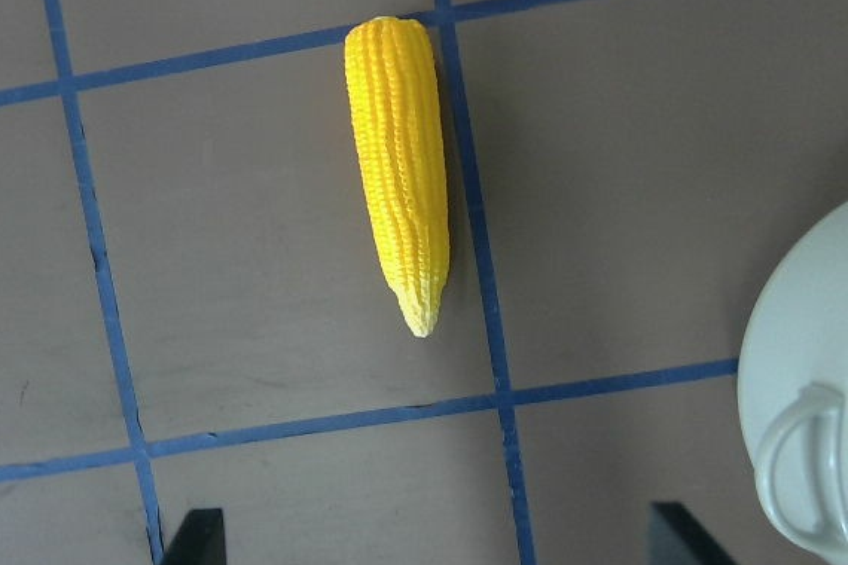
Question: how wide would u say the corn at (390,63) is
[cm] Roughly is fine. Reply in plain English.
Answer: A grasp on the corn at (390,63) requires a jaw opening of about 5 cm.

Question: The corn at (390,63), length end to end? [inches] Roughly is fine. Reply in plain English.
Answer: The maximum extent of the corn at (390,63) is roughly 7 in.

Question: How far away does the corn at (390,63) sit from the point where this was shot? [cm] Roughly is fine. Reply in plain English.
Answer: The distance between the lens and the corn at (390,63) is 38 cm.

